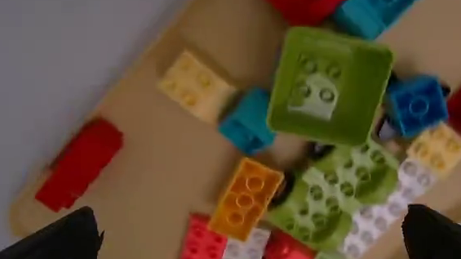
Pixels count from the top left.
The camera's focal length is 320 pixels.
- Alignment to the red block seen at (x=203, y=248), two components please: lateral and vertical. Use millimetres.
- 39 millimeters left / 143 millimeters down
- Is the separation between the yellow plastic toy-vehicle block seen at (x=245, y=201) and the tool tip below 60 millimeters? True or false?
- False
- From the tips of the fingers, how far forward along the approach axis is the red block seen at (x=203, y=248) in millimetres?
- 111 millimeters
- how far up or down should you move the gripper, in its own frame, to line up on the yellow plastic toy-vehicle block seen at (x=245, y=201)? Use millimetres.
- 92 millimeters down
